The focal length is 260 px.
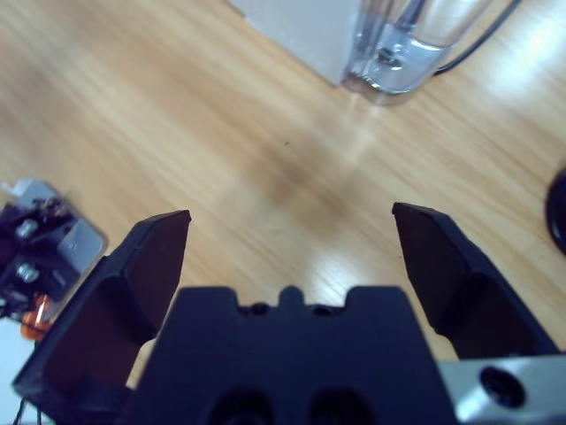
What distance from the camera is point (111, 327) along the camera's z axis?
0.07 meters

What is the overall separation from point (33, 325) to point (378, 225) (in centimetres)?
34.8

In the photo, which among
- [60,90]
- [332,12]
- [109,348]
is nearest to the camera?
[109,348]

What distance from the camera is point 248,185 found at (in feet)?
0.89

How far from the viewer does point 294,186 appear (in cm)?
26.9

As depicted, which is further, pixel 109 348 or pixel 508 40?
pixel 508 40

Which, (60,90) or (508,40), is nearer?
(508,40)

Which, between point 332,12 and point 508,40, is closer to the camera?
point 332,12

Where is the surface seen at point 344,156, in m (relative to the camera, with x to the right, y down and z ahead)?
(0.055, -0.070, 0.267)

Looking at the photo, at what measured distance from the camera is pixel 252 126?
274 mm

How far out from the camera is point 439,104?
0.26 metres

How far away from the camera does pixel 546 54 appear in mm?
259

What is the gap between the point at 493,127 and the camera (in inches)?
10.22

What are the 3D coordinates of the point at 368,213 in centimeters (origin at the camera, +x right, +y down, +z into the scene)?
(7.8, -1.1, 26.3)

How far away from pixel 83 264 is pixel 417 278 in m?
0.31

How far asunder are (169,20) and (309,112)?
188 millimetres

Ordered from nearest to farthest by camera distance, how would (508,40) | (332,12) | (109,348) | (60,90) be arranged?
(109,348) < (332,12) < (508,40) < (60,90)

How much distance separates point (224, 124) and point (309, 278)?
18.3cm

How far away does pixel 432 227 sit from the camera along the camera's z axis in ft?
0.29

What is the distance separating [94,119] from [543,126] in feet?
1.54

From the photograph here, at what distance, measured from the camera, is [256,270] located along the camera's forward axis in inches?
10.50

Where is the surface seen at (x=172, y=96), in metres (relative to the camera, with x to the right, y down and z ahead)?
(-0.126, -0.137, 0.280)

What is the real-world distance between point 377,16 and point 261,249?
8.23 inches
